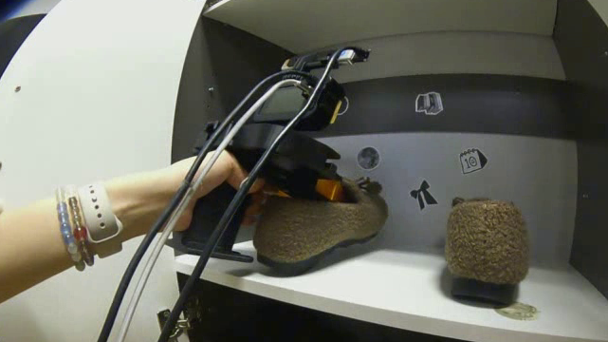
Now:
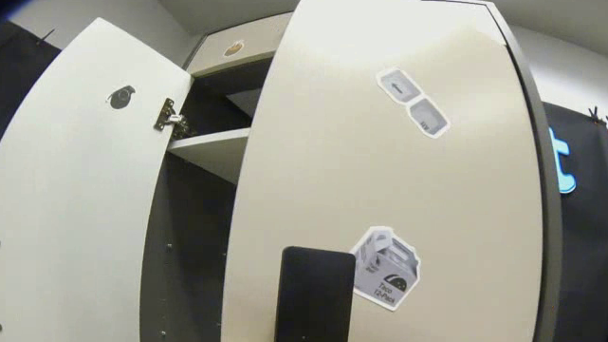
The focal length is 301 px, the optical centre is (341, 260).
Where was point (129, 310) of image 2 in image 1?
[158, 152]
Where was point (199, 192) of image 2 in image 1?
[241, 44]
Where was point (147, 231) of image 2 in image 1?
[183, 77]
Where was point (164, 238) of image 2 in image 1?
[204, 87]
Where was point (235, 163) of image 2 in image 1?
[277, 18]
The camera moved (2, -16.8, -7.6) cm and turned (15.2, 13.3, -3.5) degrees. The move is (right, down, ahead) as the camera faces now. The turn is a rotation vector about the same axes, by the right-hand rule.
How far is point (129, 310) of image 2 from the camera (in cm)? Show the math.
Same point in image 1: (158, 152)
Lens distortion: too large to triangulate
Estimated depth ≈ 34.3 cm
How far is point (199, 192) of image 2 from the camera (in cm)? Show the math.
Same point in image 1: (241, 44)
Lens distortion: too large to triangulate
Estimated depth ≈ 49.7 cm
